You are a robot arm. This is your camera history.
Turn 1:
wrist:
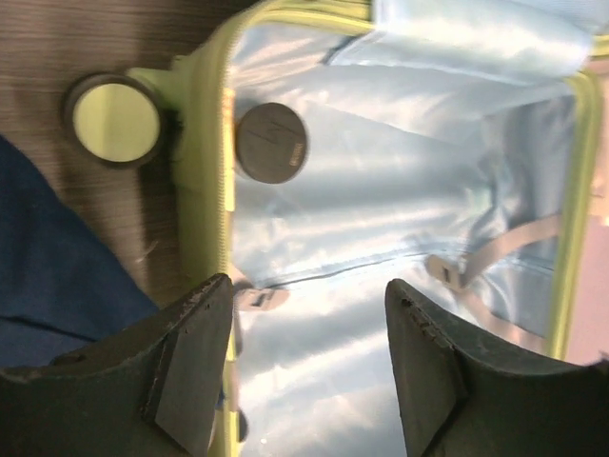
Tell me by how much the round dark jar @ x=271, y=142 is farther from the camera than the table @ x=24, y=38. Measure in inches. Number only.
2.7

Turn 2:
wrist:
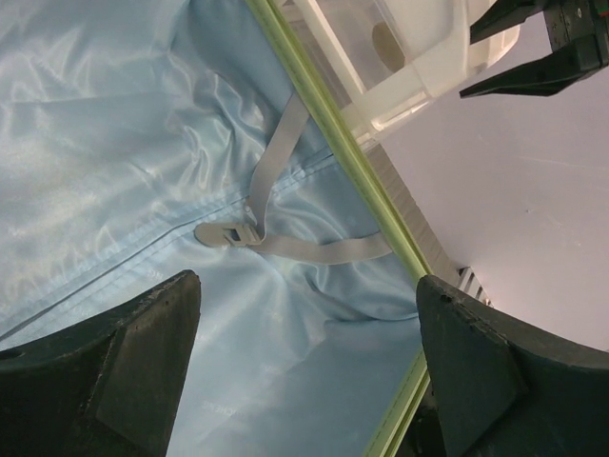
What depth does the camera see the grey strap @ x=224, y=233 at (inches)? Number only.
15.0

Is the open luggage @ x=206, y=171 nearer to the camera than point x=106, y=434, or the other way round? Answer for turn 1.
point x=106, y=434

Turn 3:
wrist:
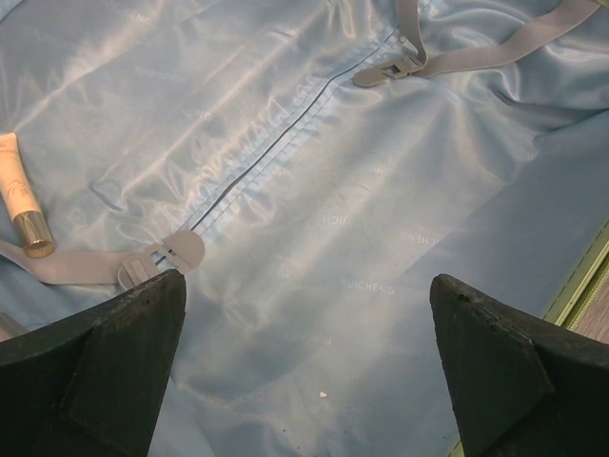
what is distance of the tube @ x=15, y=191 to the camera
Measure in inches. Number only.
11.6

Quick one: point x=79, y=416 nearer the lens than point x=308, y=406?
yes

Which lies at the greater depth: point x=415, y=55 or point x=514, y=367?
point x=415, y=55

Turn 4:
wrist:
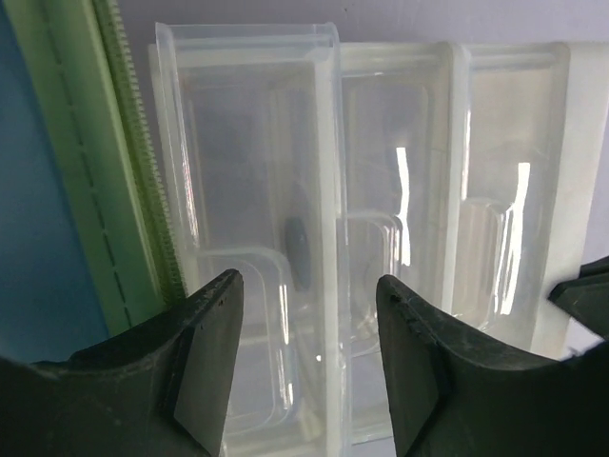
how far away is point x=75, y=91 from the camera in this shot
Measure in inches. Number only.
3.9

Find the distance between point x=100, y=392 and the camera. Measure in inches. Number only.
2.0

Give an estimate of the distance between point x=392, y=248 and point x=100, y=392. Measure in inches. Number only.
8.3

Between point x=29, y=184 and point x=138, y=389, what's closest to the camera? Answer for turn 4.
point x=138, y=389

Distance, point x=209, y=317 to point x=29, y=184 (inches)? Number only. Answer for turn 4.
2.2

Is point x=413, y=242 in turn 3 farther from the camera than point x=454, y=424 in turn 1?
yes

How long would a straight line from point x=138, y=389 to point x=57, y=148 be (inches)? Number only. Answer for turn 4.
2.7

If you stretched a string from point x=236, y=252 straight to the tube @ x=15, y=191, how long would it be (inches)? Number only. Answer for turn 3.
6.3

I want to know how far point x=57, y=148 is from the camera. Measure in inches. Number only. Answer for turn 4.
4.0

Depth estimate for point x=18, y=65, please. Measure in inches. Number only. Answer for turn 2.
12.2

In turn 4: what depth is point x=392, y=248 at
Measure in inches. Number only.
9.7

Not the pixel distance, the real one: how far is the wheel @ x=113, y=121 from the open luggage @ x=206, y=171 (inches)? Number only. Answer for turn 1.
2.7

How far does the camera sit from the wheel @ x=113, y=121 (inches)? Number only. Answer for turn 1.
9.5

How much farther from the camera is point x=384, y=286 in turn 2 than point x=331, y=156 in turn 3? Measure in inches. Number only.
2.6

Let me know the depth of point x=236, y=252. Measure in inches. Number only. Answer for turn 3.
12.6

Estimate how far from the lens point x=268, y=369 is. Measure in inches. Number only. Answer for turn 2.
14.8

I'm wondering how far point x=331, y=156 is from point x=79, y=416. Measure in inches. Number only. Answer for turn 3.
11.3

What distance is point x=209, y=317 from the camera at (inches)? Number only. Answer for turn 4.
4.1

